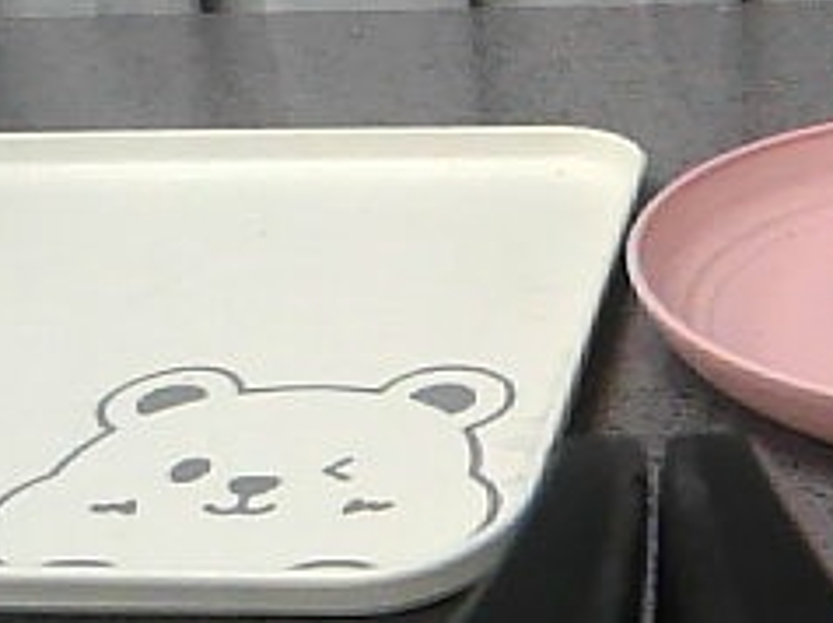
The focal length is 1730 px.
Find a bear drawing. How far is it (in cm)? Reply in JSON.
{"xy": [211, 467], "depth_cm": 40.4}
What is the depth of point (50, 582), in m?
0.35
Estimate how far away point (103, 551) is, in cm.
37.4
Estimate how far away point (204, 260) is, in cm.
52.2
